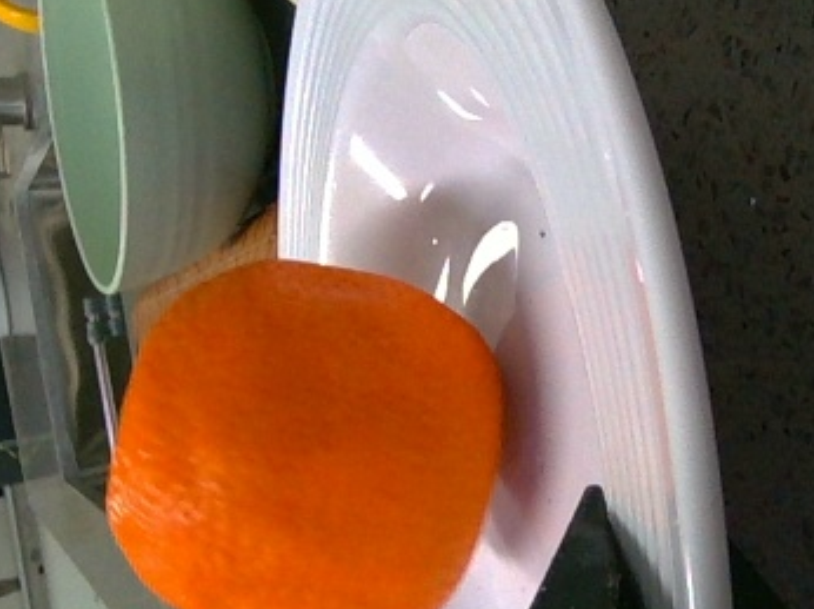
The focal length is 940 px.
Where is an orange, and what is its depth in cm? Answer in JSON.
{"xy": [309, 445], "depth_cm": 14.3}
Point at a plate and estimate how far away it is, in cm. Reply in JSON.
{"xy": [471, 156], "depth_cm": 17.4}
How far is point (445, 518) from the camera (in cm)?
15.3
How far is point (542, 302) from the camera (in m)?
0.16
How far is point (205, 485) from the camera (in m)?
0.14
